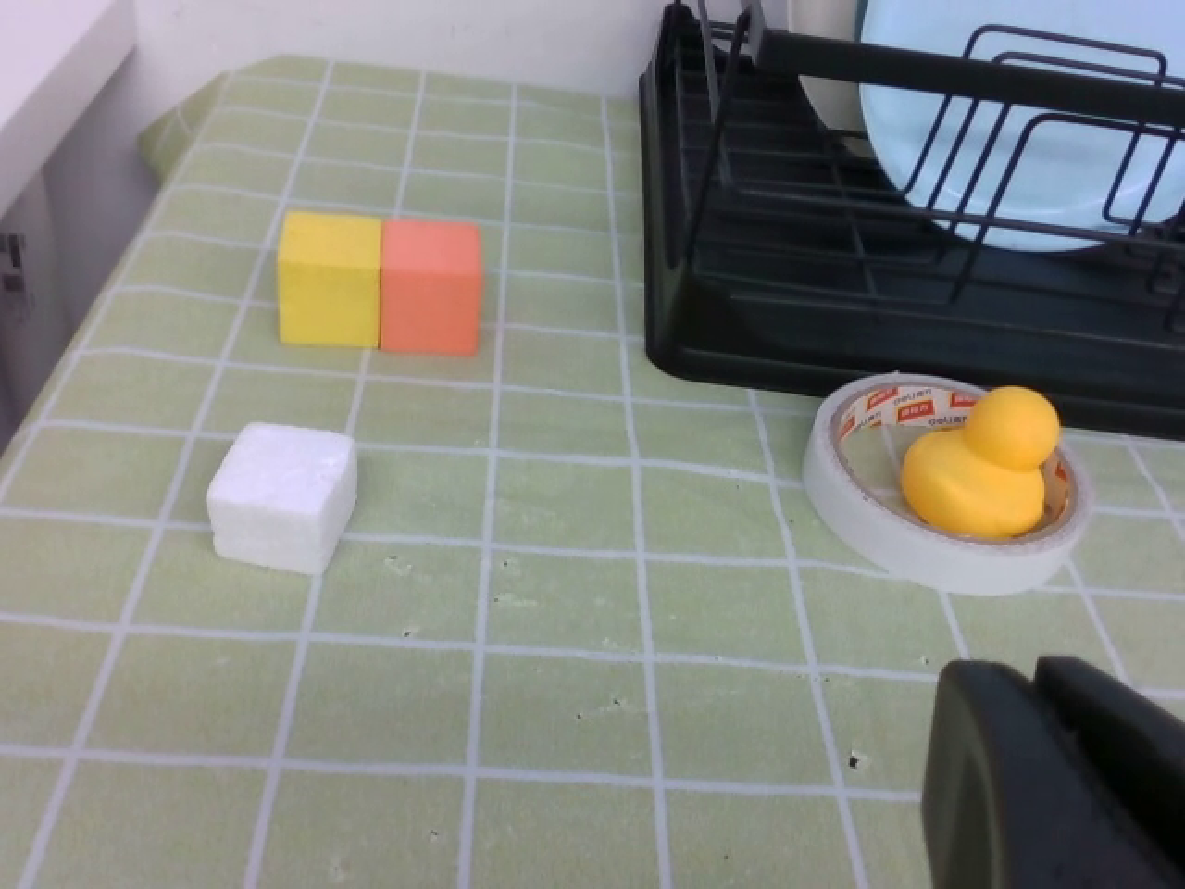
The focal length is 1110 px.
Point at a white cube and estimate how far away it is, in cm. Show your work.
Location: (282, 497)
Edges: (267, 567), (295, 426)
Size in pixels = √((295 − 267)² + (567 − 426)²) = 144 px
Real size ≈ 4.3 cm
Distance = focal length × real size ÷ size in pixels = 1110 × 4.3 ÷ 144 = 33.1 cm
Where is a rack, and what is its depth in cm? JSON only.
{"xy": [778, 299], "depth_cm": 41.1}
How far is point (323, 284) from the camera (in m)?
0.397
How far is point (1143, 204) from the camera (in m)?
0.508
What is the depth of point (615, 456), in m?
0.386
